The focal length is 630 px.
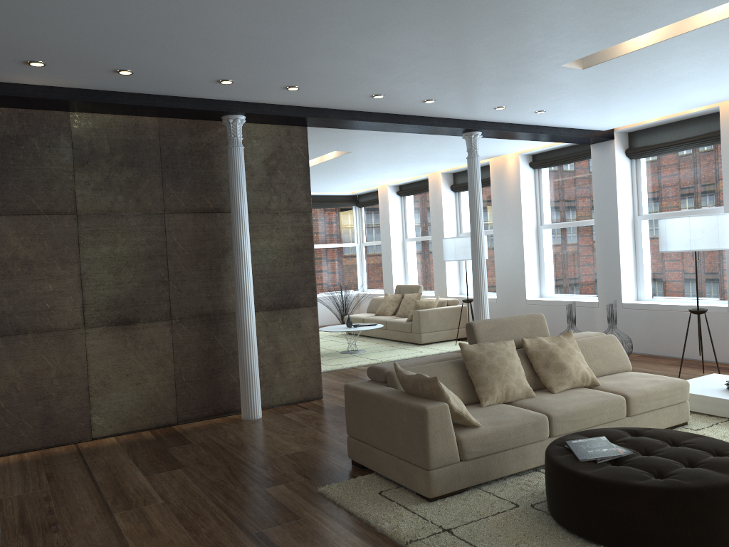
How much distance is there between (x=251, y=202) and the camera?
251 inches

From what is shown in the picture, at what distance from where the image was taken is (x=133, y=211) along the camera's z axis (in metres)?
5.79

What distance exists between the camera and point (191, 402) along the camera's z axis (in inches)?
238

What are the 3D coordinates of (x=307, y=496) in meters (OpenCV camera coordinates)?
(-0.36, 1.40, 3.98)

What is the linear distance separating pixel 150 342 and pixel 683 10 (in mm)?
5030

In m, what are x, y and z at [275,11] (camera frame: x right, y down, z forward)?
(-0.54, -1.59, 3.83)

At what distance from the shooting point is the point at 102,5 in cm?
359

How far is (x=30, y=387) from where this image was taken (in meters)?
5.35

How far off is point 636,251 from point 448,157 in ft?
10.3

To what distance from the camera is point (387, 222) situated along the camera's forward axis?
532 inches

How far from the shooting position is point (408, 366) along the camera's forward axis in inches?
178

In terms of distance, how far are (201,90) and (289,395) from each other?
10.2 ft

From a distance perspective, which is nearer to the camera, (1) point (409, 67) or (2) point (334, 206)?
(1) point (409, 67)

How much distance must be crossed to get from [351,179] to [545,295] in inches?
167

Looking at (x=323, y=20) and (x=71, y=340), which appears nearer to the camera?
(x=323, y=20)

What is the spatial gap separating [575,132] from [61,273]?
6.25m

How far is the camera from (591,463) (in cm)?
325

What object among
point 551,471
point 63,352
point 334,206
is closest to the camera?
point 551,471

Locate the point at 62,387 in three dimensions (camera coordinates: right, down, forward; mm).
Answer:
(-2622, 991, 5477)

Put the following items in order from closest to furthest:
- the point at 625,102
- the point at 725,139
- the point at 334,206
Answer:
the point at 625,102, the point at 725,139, the point at 334,206

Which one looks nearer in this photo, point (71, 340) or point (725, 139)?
point (71, 340)

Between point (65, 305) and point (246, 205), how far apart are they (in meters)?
1.83

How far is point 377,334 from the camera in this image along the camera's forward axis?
11328 mm
